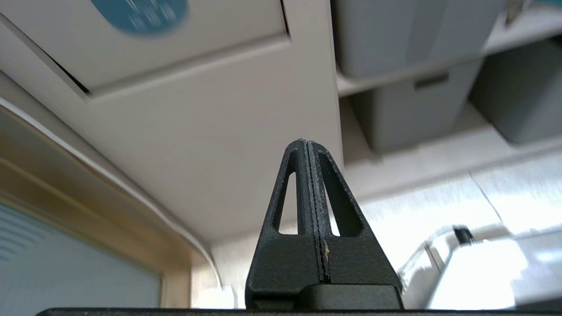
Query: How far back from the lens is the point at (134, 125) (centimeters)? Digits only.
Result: 42.2
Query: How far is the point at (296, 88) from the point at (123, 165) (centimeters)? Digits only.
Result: 31.8
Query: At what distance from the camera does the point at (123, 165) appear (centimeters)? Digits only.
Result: 48.5
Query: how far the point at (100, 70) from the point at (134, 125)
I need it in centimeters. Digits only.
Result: 8.9
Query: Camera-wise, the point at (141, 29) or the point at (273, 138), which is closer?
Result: point at (141, 29)
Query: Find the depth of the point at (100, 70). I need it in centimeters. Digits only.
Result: 35.8
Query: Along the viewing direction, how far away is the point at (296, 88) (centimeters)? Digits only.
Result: 42.6
